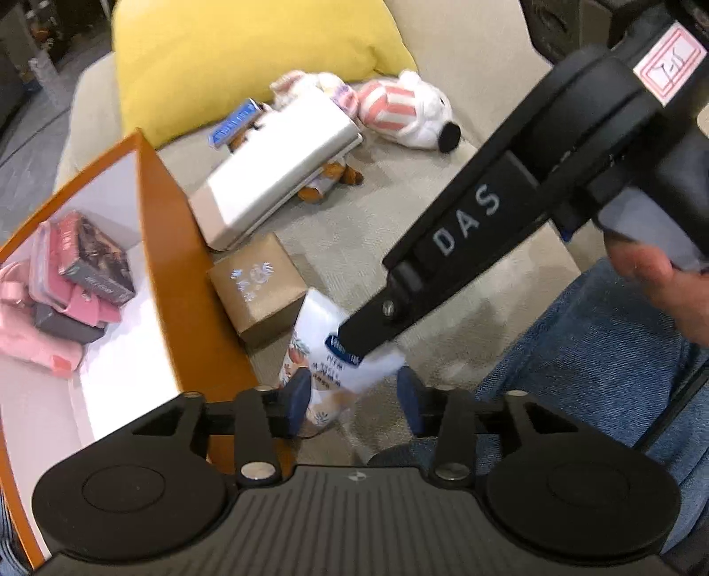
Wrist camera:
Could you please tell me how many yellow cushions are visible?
There is one yellow cushion visible.
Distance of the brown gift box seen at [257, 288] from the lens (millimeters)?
225
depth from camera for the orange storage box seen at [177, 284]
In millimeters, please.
175
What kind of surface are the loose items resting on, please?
They are resting on a light beige, fabric-like surface that looks like a sofa seat.
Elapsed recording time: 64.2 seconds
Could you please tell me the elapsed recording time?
The elapsed recording time is 64.2 seconds.
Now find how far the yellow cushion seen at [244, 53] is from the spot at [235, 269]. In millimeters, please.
325
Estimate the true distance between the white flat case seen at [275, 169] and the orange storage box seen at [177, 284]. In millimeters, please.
128
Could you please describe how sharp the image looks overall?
Somewhat soft and slightly blurry.
